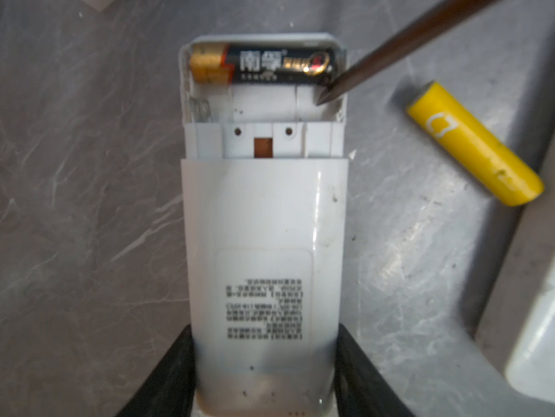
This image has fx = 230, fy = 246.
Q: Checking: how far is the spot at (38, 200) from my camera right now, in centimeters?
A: The depth is 11.7 centimeters.
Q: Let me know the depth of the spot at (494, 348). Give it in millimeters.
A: Roughly 81 millimeters from the viewpoint.
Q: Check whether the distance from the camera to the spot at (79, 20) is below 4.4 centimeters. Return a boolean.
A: False
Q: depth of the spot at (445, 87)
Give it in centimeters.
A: Roughly 7.6 centimeters.
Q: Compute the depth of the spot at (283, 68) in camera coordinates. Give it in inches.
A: It's roughly 2.7 inches from the lens.
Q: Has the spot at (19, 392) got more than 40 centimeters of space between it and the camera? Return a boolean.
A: False
